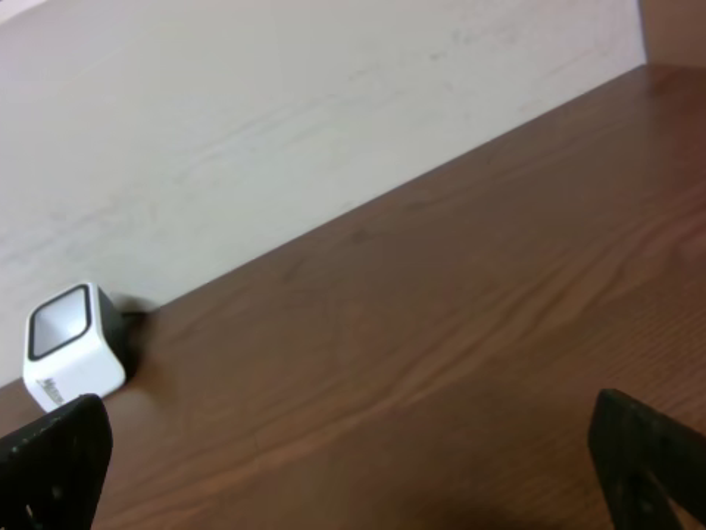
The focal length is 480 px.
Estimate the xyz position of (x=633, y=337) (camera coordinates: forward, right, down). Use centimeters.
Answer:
(29.4, 17.2, 4.5)

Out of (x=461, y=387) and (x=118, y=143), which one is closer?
(x=461, y=387)

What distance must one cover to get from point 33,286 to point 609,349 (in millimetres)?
608

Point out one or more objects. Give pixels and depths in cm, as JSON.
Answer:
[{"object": "pale wall", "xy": [247, 134], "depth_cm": 54.6}]

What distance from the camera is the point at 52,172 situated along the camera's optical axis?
52.1cm

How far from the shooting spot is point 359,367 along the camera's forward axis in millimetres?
372

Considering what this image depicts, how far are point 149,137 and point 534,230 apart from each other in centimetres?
41.7

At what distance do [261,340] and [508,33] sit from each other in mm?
452

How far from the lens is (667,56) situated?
584 mm

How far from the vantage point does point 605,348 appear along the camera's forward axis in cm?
29.6

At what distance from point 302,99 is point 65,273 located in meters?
0.35

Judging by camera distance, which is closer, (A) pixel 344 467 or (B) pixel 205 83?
(A) pixel 344 467

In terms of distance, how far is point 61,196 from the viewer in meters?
0.53

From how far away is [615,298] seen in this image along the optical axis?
0.33 meters

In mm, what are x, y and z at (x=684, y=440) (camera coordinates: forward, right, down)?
(74, 51, 27)

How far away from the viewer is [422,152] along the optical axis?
0.60m

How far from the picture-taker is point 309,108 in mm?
549

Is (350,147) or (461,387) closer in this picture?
(461,387)
